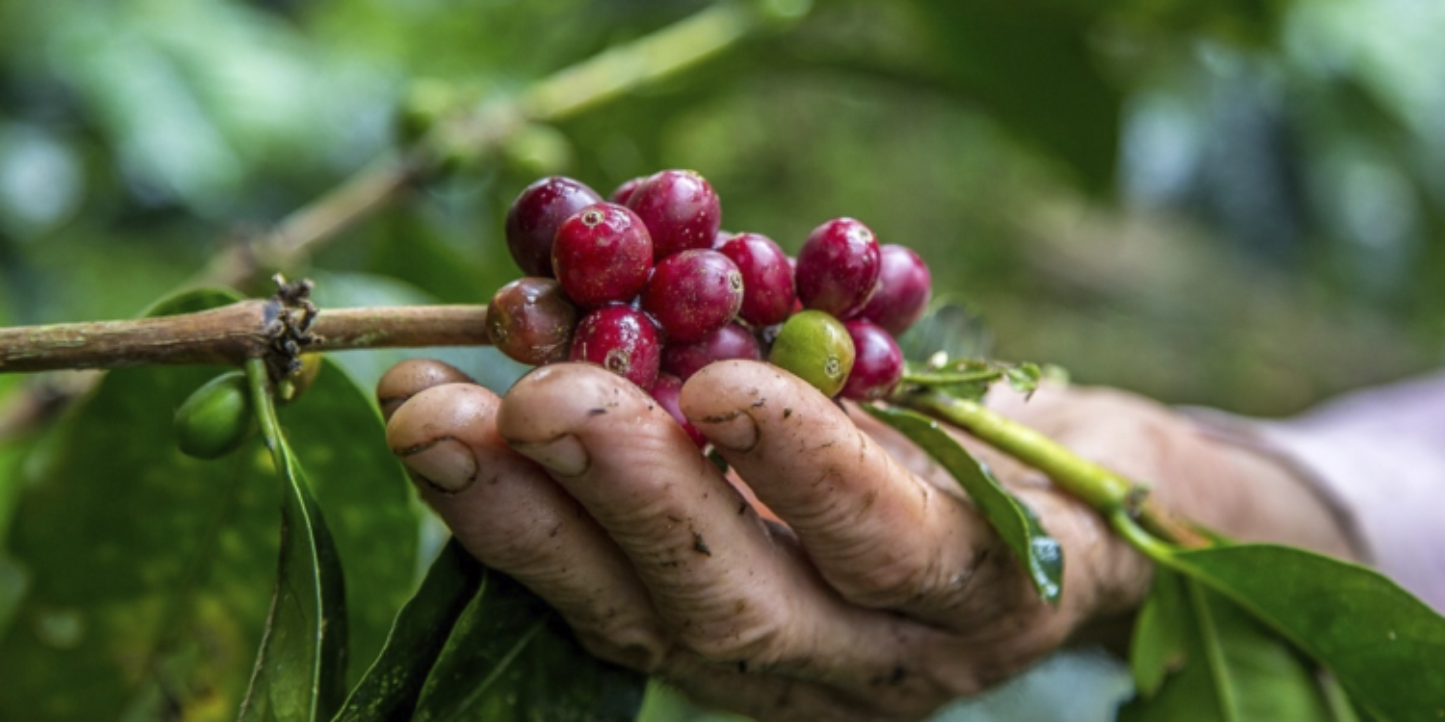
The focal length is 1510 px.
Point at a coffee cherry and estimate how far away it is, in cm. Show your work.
Pixel: (602, 255)
Endpoints: (577, 303), (627, 210)
Size in pixels = √((627 − 577)² + (303 − 210)²) = 106 px
True size ≈ 1.5 cm
Distance from the camera = focal length × true size ÷ size in pixels = 1510 × 1.5 ÷ 106 = 21.4 cm
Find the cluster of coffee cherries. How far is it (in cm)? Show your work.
Pixel: (700, 289)
Endpoints: (515, 258), (916, 320)
Size in pixels = √((916 − 515)² + (320 − 258)²) = 406 px
True size ≈ 5.9 cm
Distance from the camera = focal length × true size ÷ size in pixels = 1510 × 5.9 ÷ 406 = 21.9 cm
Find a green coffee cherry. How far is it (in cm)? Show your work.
Pixel: (216, 418)
Endpoints: (185, 453), (245, 376)
Size in pixels = √((245 − 185)² + (453 − 376)²) = 98 px
True size ≈ 1.4 cm
Distance from the camera = focal length × true size ÷ size in pixels = 1510 × 1.4 ÷ 98 = 21.6 cm
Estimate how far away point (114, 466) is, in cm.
26.1
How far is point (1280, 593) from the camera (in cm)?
25.8
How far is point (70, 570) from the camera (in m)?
0.264
